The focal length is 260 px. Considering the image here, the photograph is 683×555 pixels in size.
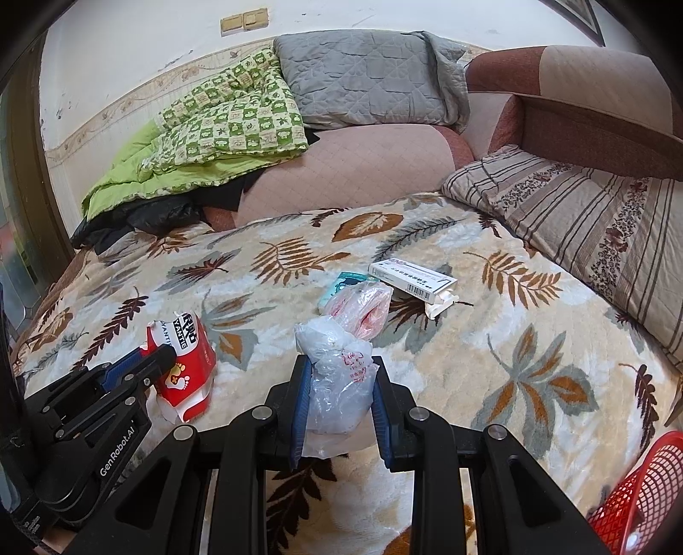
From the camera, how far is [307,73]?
54.1cm

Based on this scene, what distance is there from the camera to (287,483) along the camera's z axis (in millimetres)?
155

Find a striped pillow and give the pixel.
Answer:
(598, 222)

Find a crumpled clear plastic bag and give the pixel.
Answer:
[342,363]

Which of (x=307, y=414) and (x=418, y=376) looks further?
(x=418, y=376)

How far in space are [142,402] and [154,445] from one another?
0.118 metres

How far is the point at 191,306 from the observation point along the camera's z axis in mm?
339

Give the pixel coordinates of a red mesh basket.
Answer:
[640,491]

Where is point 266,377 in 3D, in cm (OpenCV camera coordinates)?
(-7.0, 8.1, 24.4)

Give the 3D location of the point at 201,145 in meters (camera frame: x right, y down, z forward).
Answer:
(-0.331, -0.366, 0.501)

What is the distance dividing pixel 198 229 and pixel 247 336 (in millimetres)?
461

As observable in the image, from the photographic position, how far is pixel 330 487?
0.497 ft

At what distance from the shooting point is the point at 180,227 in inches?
22.71

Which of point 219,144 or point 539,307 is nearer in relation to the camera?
point 539,307

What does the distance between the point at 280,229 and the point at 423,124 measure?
0.583 meters

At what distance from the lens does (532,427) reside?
0.513 feet

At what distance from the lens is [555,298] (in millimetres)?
269

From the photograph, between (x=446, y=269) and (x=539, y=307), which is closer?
(x=539, y=307)

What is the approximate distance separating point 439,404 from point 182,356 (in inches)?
8.39

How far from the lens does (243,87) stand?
0.597 meters
